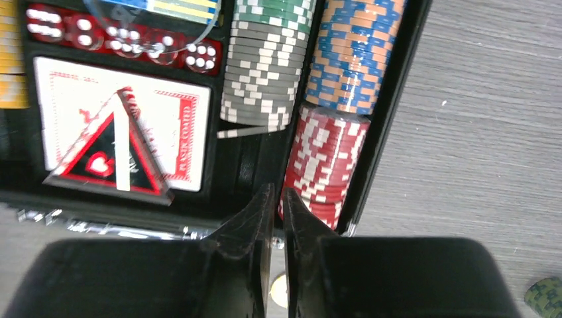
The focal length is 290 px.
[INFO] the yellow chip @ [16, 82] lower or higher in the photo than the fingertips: higher
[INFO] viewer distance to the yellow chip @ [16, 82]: 147 millimeters
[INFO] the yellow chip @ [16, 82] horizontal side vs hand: left
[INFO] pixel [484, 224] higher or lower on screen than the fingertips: lower
